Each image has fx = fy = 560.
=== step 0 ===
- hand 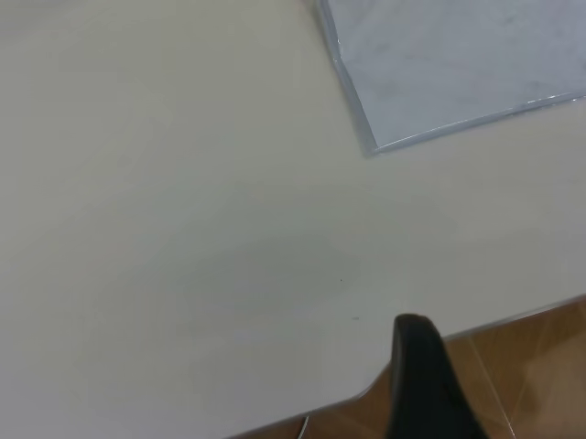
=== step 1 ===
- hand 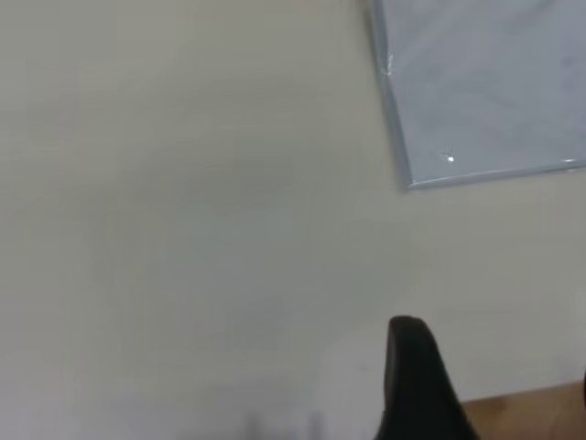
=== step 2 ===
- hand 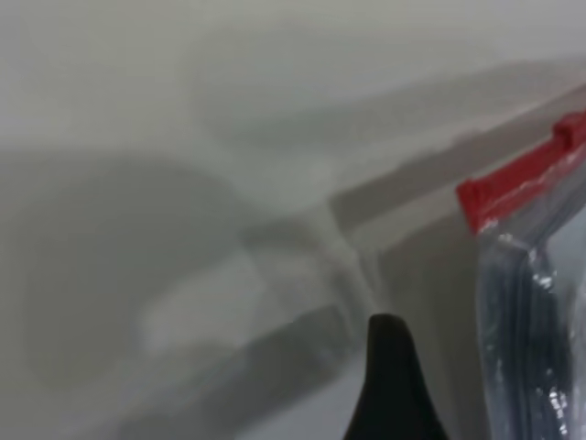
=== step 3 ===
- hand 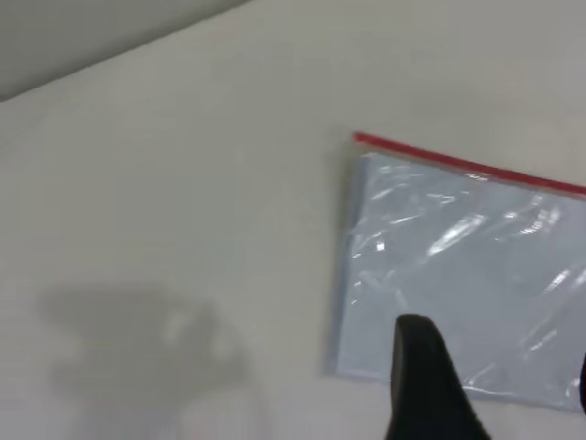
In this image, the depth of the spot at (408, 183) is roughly 0.573 meters.
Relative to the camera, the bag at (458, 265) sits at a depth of 0.574 meters.
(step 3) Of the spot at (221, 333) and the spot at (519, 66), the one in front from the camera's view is the spot at (221, 333).
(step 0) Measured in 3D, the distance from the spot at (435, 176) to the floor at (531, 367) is 0.845 meters.
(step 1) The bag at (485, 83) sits 0.562 meters from the camera.
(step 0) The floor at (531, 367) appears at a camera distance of 1.214 meters.
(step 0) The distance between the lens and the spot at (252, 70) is 0.600 meters.
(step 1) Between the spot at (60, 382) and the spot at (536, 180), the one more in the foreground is the spot at (60, 382).
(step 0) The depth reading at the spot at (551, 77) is 0.579 meters.
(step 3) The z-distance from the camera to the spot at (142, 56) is 0.528 meters.
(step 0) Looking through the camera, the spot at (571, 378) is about 1.197 meters away.
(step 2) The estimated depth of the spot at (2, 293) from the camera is 0.117 meters.
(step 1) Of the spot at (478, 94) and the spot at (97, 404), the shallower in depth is the spot at (97, 404).
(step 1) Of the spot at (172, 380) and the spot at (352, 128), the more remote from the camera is the spot at (352, 128).
